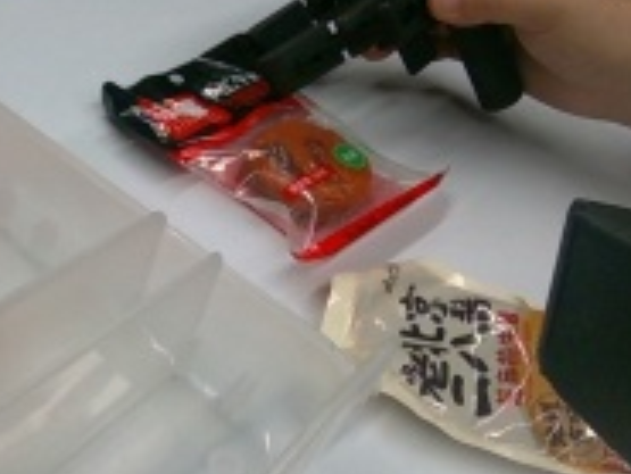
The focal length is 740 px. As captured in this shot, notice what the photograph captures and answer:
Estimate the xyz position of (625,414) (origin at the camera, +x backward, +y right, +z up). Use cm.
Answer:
(-9.1, 3.4, -2.0)

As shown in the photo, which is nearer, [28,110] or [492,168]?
[28,110]

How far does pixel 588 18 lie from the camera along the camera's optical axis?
387mm

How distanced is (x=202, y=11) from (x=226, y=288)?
299 millimetres

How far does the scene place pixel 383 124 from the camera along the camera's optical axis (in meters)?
0.436

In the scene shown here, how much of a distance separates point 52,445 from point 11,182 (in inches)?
4.55

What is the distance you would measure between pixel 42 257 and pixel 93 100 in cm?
12.3

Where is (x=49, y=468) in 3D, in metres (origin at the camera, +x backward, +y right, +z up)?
(-0.218, -0.083, -0.073)

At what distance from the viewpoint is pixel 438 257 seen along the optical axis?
1.187ft

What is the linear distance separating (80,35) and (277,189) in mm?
178

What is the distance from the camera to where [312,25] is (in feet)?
1.362

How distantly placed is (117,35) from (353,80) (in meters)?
0.145

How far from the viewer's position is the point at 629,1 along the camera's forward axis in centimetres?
39.2

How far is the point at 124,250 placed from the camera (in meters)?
0.224

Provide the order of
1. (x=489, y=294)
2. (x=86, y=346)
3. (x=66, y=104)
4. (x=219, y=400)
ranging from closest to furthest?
(x=86, y=346) < (x=219, y=400) < (x=489, y=294) < (x=66, y=104)

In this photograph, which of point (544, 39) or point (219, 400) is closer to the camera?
point (219, 400)

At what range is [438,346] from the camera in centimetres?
30.8

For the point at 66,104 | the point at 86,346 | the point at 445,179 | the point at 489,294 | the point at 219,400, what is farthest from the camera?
the point at 445,179

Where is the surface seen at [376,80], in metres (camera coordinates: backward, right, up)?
(-0.473, 0.035, 0.096)

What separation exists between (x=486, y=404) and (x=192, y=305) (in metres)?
0.123

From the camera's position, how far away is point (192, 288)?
0.226 m

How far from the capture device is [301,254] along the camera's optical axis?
316 mm

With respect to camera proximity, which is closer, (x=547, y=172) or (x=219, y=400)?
(x=219, y=400)
